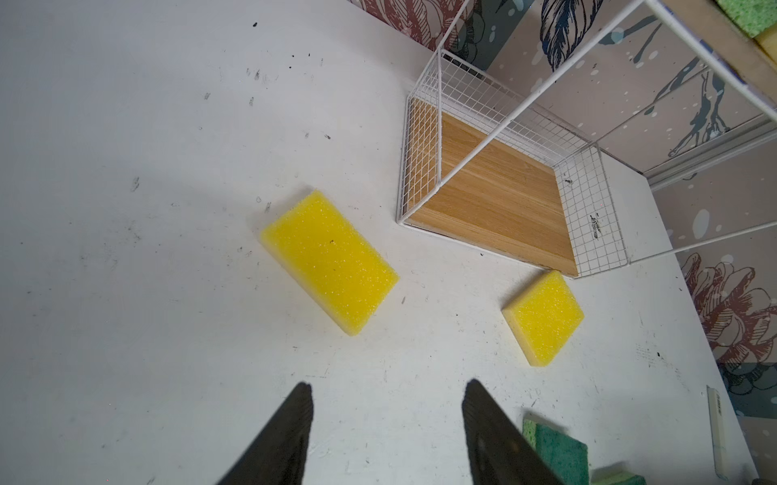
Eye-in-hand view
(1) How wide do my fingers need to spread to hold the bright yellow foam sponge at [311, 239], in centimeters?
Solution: around 7.0 cm
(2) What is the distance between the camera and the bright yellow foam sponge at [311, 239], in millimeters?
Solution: around 243 mm
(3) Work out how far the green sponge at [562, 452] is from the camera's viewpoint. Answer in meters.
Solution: around 0.277 m
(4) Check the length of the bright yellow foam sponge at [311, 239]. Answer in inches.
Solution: around 4.5 in
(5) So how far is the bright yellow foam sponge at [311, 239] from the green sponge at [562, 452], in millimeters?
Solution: around 320 mm
